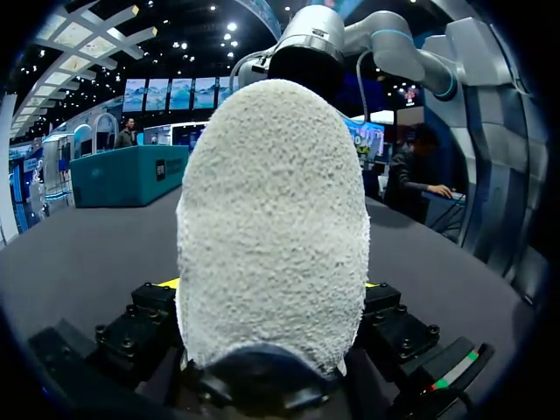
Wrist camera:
Question: Say whether the spot at pixel x=286, y=327 is located less than 0.09 m from the camera that shot this.
Answer: Yes

Question: Say whether the spot at pixel x=373, y=209 is located less than 0.3 m from the camera that shot this.
Answer: No

Question: Say whether the spot at pixel x=310, y=176 is located less than 0.08 m from the camera that shot this.
Answer: Yes

Question: Say whether the spot at pixel x=410, y=111 is located less than 2 m from the camera that shot this.
Answer: No

Question: Say whether the spot at pixel x=217, y=73 is located less than 10 m from the camera that shot this.
Answer: Yes

Question: Say whether the spot at pixel x=373, y=244 is located less than 0.38 m from the camera that shot this.
Answer: Yes

Question: What's the camera's distance to the spot at pixel x=381, y=182?
Answer: 1.509 m

